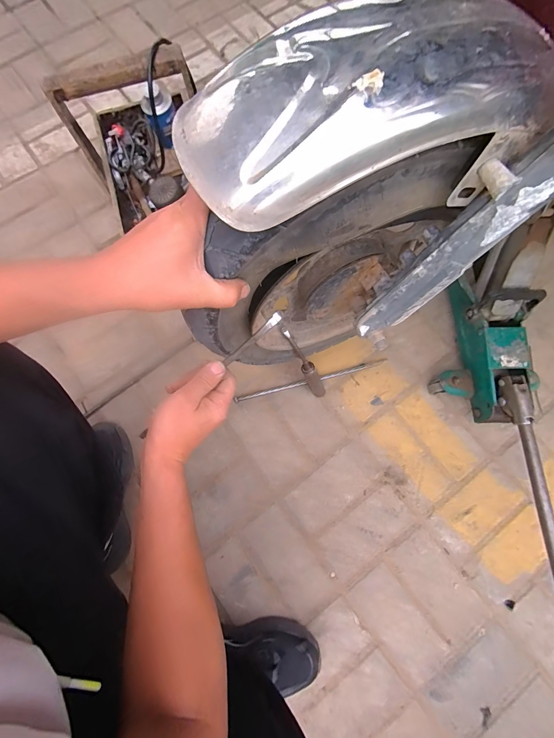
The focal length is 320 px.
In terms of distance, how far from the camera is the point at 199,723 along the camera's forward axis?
0.237 m

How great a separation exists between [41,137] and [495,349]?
1186mm

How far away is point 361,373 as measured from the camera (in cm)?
67.7

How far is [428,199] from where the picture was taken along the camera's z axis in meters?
0.253

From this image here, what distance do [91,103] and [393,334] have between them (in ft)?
3.349

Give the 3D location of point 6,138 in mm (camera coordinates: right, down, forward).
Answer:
(-712, -607, 834)

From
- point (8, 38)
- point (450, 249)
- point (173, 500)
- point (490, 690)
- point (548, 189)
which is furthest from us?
point (8, 38)

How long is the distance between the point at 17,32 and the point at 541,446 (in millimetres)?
1762

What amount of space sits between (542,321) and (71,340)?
1.032 m

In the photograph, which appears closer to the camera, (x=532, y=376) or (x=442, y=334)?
(x=532, y=376)

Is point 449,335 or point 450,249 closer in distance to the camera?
point 450,249

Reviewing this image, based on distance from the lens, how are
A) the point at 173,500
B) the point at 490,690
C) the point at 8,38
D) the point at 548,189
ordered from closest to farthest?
the point at 548,189, the point at 173,500, the point at 490,690, the point at 8,38

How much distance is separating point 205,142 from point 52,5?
1383 mm

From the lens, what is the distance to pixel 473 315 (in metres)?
0.585

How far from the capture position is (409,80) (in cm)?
17.0

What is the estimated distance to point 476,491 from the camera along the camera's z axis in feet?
2.022

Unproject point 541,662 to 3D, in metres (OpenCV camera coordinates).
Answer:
(0.452, 0.501, 0.541)

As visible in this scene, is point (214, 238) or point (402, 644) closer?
point (214, 238)

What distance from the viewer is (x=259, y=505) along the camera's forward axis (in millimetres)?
620

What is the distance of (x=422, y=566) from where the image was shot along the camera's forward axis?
588 millimetres

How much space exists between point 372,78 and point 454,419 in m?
0.632

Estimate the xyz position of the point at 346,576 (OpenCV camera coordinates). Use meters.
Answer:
(0.128, 0.383, 0.585)

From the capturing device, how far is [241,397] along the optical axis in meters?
0.662
